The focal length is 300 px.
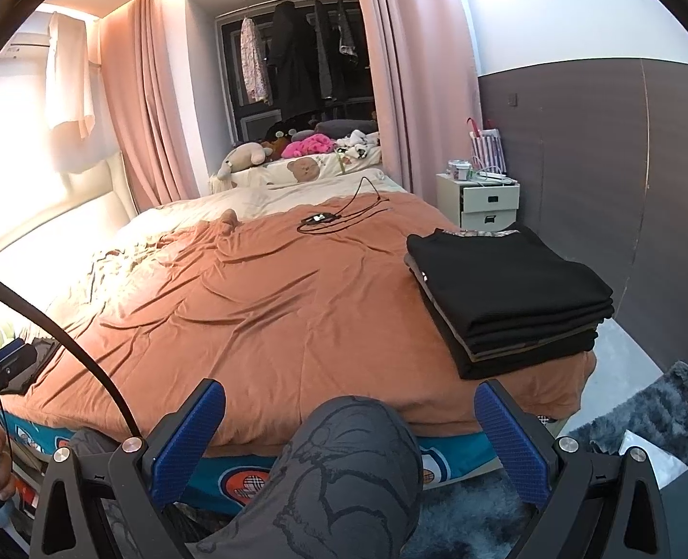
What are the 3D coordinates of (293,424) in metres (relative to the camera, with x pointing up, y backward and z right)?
(-0.160, -0.310, -0.058)

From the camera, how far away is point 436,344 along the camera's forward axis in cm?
37.3

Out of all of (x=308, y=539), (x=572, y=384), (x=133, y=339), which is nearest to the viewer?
(x=308, y=539)

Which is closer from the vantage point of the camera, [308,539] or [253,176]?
[308,539]

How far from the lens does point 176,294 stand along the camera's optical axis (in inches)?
23.11

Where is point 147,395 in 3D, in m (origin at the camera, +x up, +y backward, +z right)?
(-0.163, -0.351, -0.286)

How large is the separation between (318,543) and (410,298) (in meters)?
0.371

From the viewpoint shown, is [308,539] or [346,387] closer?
[308,539]

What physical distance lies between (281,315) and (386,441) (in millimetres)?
292

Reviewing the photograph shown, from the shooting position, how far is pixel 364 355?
37.6 centimetres

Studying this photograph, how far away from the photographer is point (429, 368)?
341 mm

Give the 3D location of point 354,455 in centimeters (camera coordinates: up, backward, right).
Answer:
(-13.5, -20.6, 0.7)

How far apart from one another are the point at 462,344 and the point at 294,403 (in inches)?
7.91

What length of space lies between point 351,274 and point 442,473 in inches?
14.64

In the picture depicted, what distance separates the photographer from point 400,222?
0.754 meters

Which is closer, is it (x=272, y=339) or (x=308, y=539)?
(x=308, y=539)

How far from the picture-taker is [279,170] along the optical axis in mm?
1423

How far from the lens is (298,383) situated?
13.71 inches

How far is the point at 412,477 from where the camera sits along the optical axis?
0.212 metres

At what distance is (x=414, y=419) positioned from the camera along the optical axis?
1.069ft

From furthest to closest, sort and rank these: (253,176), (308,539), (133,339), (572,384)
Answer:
(253,176) → (133,339) → (572,384) → (308,539)

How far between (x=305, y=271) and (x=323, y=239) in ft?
0.499

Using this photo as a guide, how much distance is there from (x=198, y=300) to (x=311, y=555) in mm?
513
